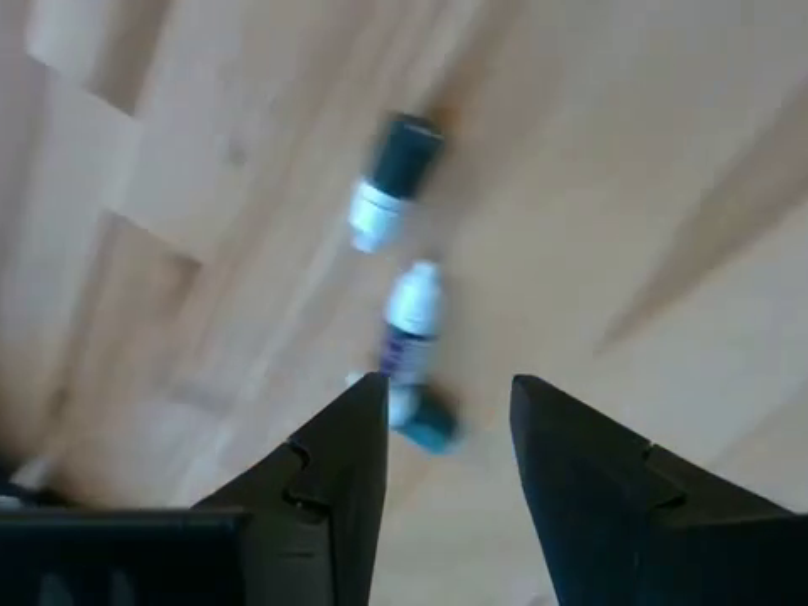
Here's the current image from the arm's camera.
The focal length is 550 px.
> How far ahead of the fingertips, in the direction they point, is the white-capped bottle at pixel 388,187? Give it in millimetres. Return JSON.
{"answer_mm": 84}
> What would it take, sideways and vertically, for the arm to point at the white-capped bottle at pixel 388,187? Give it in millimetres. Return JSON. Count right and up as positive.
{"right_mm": -17, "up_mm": 32}
